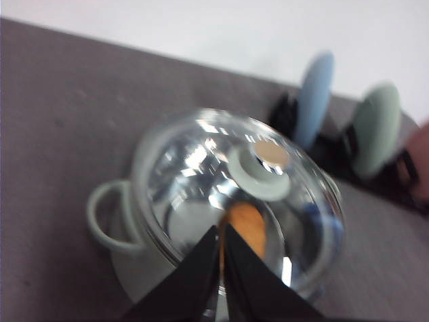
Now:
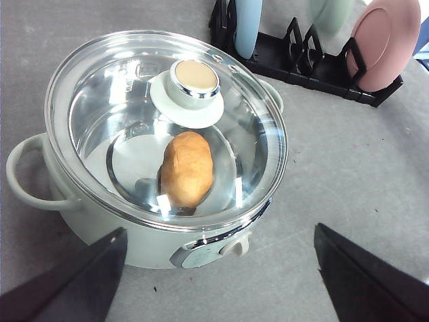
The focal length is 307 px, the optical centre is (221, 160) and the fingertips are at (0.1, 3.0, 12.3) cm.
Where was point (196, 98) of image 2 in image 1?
[268, 171]
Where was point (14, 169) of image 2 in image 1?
[95, 207]
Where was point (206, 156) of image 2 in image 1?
[260, 230]
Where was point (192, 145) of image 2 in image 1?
[249, 217]
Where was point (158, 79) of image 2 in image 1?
[234, 152]
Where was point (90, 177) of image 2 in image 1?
[158, 227]
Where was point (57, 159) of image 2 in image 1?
[136, 205]
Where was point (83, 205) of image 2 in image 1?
[145, 252]
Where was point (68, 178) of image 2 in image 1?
[141, 224]
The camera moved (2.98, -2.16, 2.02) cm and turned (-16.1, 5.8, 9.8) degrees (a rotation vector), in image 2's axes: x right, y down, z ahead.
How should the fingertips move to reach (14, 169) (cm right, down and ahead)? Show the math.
Same point in image 1: (95, 207)
Lens distortion: small
With the camera's turn undone = (95, 207) rotated by (16.1, -5.8, -9.8) degrees = (62, 145)
Shift in x = 62 - 14 = 48 px
Pixels from centre = 62 - 221 = -159 px
Depth = (focal length * move right - pixels from centre * move ahead) / shift = (307 * 2.98 - (-159) * 2.02) / 48 = (914.86 - (-321.18)) / 48 = 1236.04 / 48 = 25.8 cm
Right of the camera = (x - centre x) * depth / focal length = (14 - 221) * 25.8 / 307 = -17.4 cm
Down from the camera = (y - centre y) * depth / focal length = (169 - 160) * 25.8 / 307 = 0.8 cm
From the fingertips = (right, down, depth) - fingertips = (-17.4, 0.8, 25.8) - (0.1, 3.0, 12.3) = (-17.5, -2.2, 13.5) cm
If I closed now, would that point be between the fingertips? no
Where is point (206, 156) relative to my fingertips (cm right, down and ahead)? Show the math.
Same point in image 1: (260, 230)
Lens distortion: small
With the camera's turn undone = (260, 230) rotated by (16.1, -5.8, -9.8) degrees = (232, 138)
Shift in x = 232 - 206 = 26 px
Pixels from centre = 232 - 221 = 11 px
Depth = (focal length * move right - pixels from centre * move ahead) / shift = (307 * 2.98 - 11 * 2.02) / 26 = (914.86 - 22.22) / 26 = 892.64 / 26 = 34.3 cm
Right of the camera = (x - centre x) * depth / focal length = (206 - 221) * 34.3 / 307 = -1.7 cm
Down from the camera = (y - centre y) * depth / focal length = (156 - 160) * 34.3 / 307 = -0.4 cm
From the fingertips = (right, down, depth) - fingertips = (-1.7, -0.4, 34.3) - (0.1, 3.0, 12.3) = (-1.8, -3.4, 22.0) cm
If I closed now, would that point be between the fingertips? no
